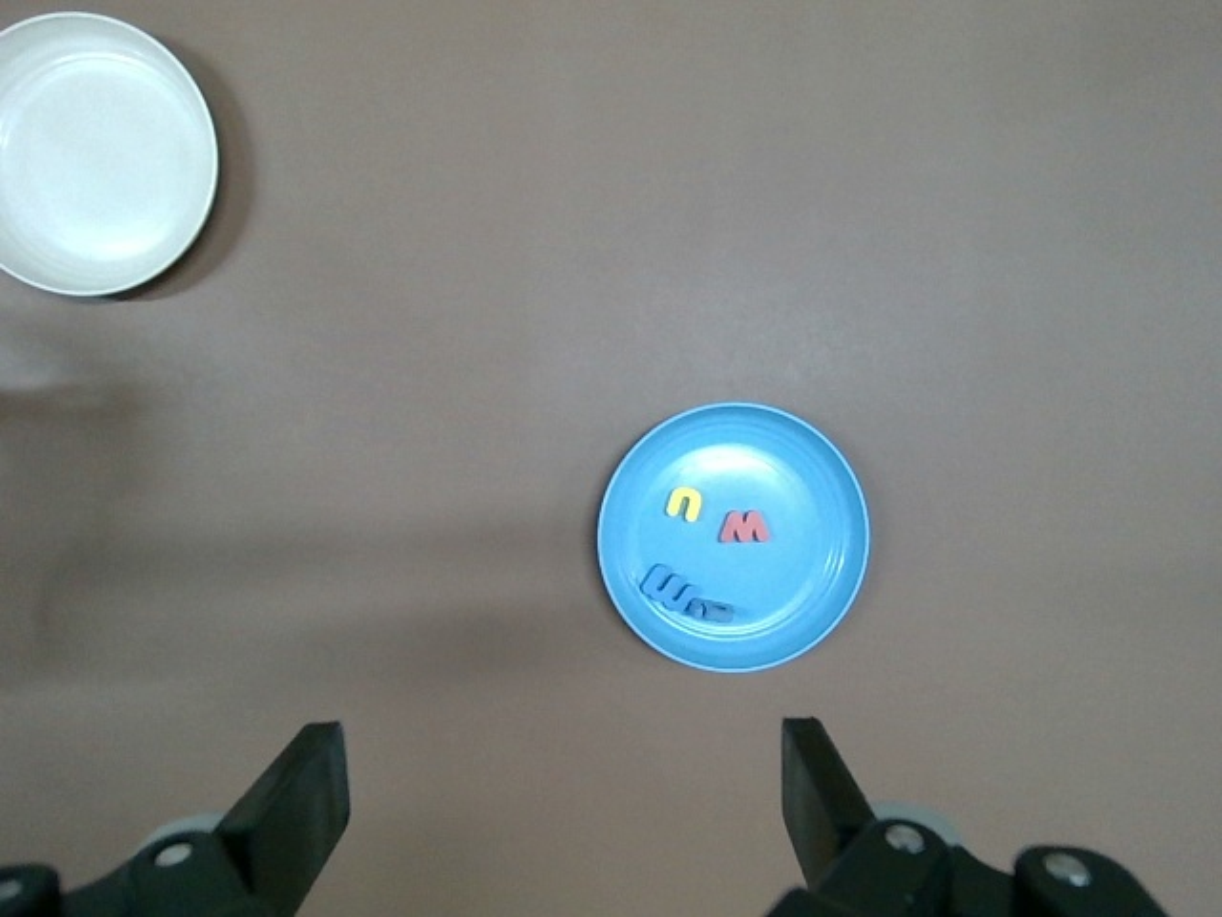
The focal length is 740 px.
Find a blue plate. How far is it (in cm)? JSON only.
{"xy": [732, 520], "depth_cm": 55.4}
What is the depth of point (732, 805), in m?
0.570
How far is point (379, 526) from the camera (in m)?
0.560
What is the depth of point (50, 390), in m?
0.557
